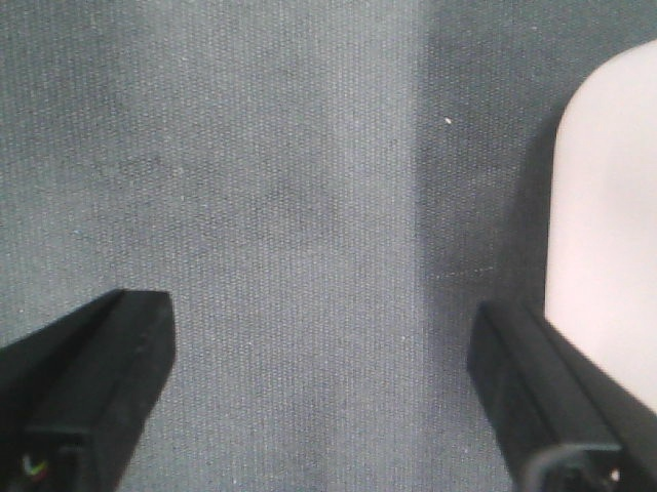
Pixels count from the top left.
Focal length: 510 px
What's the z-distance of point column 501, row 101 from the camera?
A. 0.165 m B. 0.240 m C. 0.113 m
B
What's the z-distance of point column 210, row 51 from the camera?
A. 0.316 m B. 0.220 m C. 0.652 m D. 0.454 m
B
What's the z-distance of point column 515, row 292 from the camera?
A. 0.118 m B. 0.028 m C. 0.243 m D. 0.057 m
C
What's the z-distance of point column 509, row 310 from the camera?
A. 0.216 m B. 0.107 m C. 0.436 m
B
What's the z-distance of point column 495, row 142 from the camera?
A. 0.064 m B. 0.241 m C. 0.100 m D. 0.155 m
B
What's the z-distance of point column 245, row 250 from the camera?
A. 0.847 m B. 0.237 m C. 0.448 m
B
